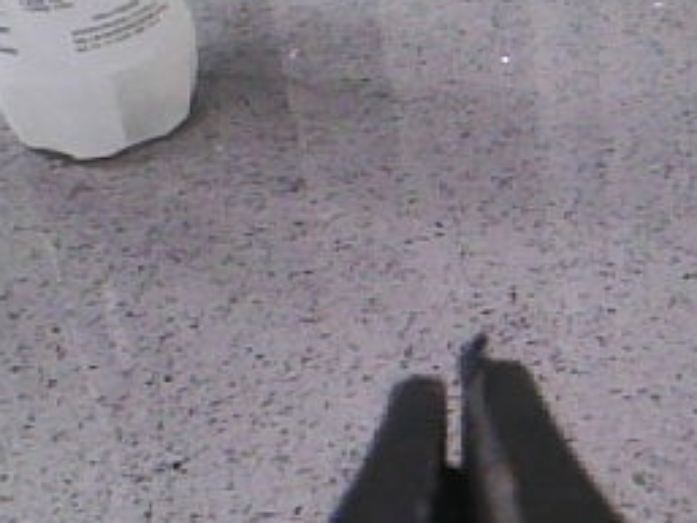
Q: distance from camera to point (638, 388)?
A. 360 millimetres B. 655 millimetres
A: A
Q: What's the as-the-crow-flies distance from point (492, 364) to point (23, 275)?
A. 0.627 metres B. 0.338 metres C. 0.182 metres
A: B
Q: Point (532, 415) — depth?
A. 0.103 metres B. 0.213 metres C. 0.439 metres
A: A
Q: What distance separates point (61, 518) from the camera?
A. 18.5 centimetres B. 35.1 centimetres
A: B
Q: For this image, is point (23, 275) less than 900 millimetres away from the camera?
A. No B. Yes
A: B
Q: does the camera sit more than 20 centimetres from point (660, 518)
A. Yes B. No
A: A
